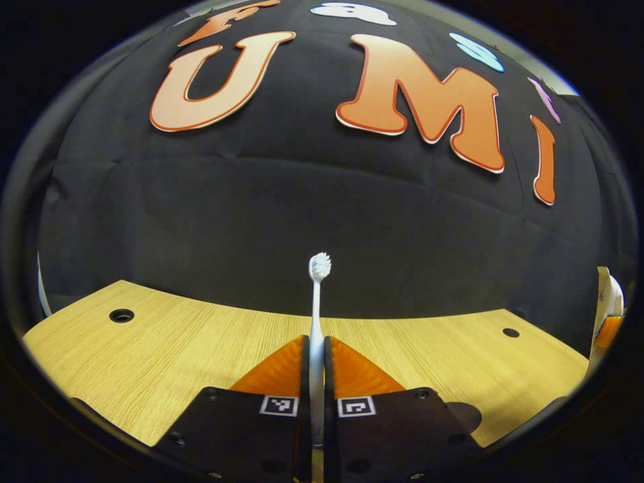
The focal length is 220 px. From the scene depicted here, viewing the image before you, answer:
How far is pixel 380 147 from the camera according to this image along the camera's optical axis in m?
0.33

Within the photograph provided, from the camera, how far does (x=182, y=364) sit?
199 mm

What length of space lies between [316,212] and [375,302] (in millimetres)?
238

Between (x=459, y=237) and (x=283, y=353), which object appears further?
(x=459, y=237)

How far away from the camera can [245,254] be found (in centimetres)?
37.0

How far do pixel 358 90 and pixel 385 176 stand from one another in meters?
0.19

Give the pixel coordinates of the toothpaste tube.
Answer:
[606,302]

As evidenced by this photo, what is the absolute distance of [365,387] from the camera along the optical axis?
0.07 meters

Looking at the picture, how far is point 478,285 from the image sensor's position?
0.43 meters

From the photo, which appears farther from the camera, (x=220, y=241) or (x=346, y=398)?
(x=220, y=241)

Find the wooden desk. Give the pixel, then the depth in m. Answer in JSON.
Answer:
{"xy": [170, 349], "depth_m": 0.221}

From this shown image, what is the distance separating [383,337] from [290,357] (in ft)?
1.02

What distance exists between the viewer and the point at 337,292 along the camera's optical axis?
0.40 metres

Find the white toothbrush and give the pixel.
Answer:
(317, 315)

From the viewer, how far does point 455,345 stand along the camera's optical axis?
306 millimetres

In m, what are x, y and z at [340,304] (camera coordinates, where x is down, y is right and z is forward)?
(0.142, 0.038, 0.412)

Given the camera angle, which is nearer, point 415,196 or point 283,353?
point 283,353

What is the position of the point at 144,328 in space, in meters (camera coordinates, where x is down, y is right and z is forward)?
(0.167, -0.303, 0.242)

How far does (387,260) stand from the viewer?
1.283ft

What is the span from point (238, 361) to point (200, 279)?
21.5 cm
